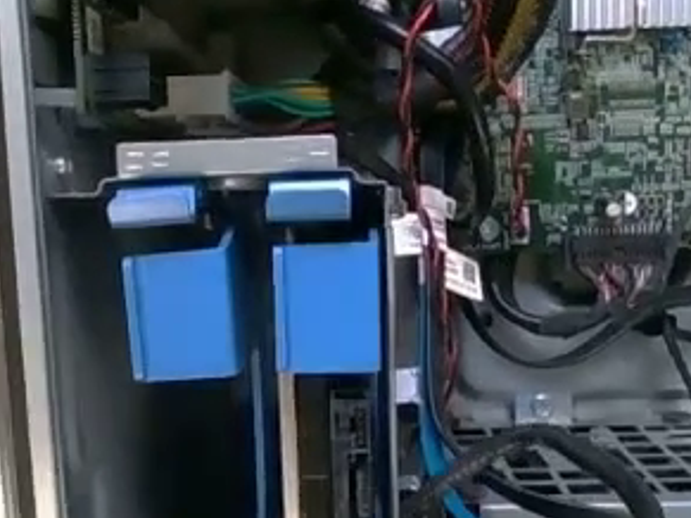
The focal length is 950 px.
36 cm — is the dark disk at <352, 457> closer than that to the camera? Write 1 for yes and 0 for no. 1
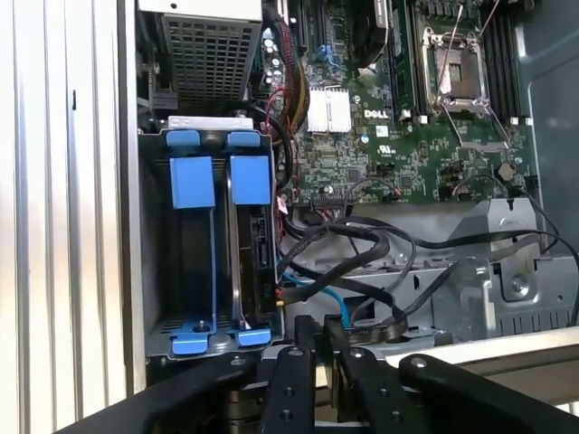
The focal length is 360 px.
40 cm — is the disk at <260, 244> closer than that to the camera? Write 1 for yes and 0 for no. 1
